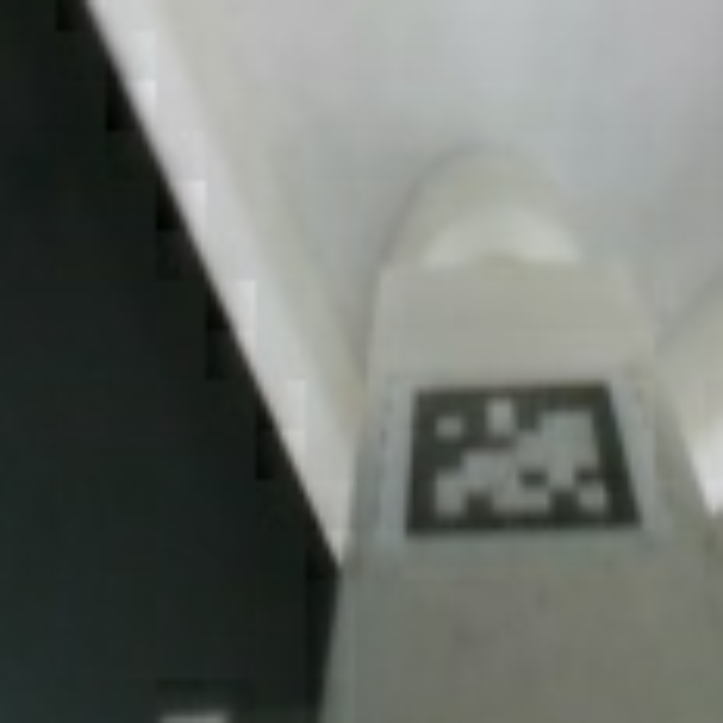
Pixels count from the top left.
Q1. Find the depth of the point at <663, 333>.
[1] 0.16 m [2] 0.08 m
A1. 1

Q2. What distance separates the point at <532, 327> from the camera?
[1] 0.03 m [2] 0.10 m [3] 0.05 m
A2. 2

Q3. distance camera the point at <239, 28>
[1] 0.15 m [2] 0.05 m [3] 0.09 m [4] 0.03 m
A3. 1

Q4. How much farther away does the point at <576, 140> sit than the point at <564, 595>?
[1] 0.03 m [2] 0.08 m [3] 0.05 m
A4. 2

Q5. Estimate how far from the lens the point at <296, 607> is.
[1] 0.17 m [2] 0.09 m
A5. 1

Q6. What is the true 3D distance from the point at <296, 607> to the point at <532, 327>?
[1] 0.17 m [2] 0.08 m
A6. 2

